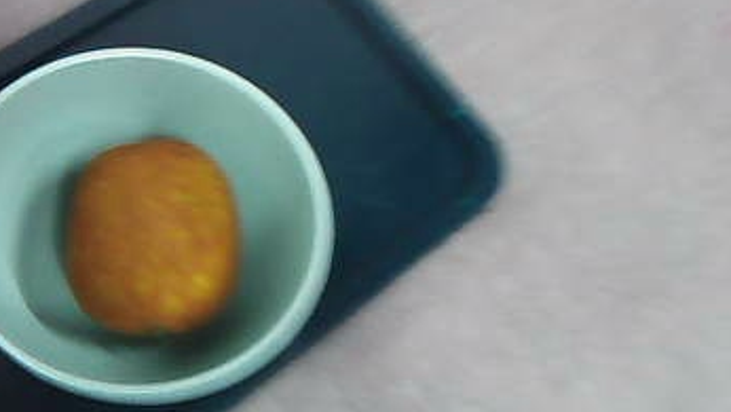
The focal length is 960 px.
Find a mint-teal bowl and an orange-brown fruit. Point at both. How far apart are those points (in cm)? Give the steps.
Mint-teal bowl: at (279, 172), depth ≈ 34.4 cm
Orange-brown fruit: at (153, 235), depth ≈ 32.5 cm
Difference in the image plane ≈ 4.7 cm
Depth difference = 34.4 − 32.5 = 1.9 cm
Distance = √(difference in the image plane² + depth difference²) = √(4.7² + 1.9²) = 5.1 cm
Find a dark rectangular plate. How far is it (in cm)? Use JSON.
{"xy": [377, 119], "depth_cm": 40.7}
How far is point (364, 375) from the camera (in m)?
0.376
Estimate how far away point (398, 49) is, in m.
0.414
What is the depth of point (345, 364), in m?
0.376
